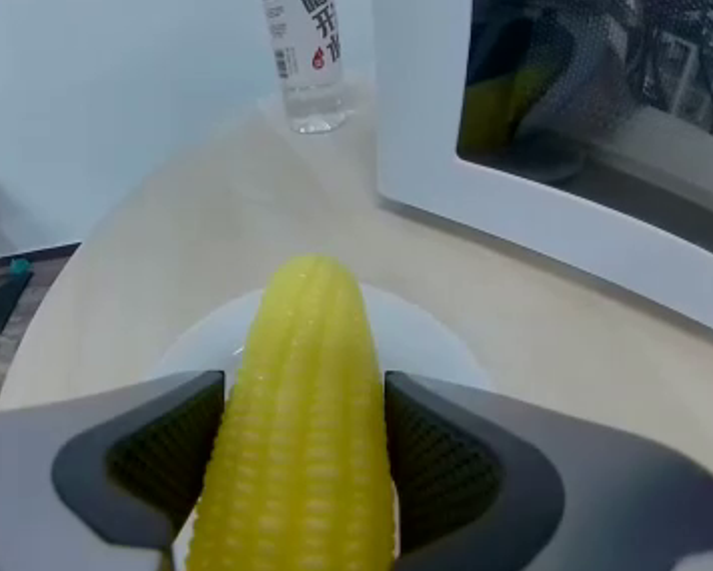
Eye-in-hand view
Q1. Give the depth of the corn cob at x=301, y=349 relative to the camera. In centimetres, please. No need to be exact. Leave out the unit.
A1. 10

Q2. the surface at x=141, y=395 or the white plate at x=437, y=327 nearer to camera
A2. surface at x=141, y=395

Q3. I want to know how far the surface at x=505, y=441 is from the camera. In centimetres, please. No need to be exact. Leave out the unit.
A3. 7

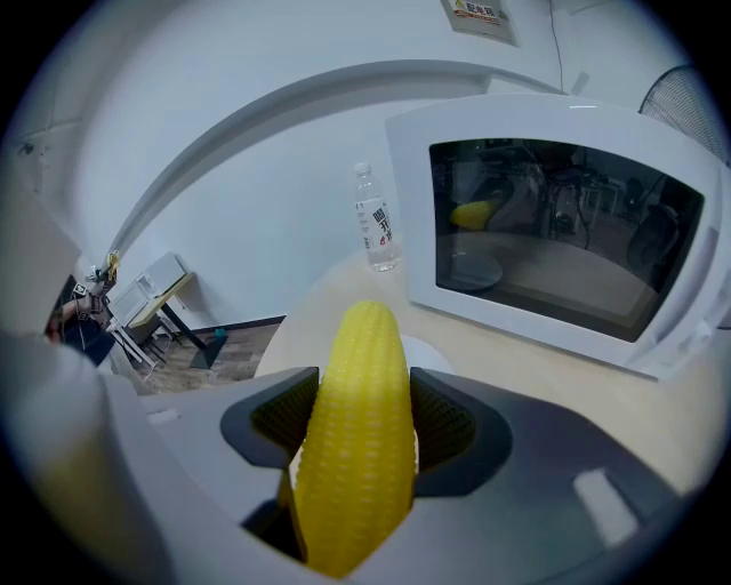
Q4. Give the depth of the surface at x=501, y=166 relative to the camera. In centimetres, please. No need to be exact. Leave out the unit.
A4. 10

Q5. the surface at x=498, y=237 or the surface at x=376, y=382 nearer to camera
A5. surface at x=376, y=382

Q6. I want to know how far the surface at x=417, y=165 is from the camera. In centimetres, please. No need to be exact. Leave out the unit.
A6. 15

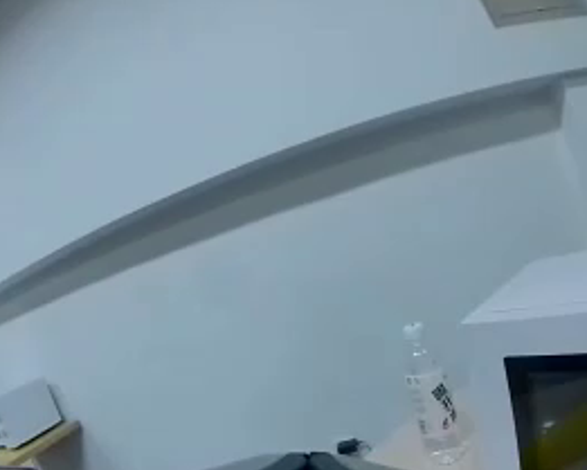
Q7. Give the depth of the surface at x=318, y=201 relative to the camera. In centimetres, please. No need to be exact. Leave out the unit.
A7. 121

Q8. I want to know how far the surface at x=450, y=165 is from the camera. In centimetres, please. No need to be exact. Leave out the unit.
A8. 112

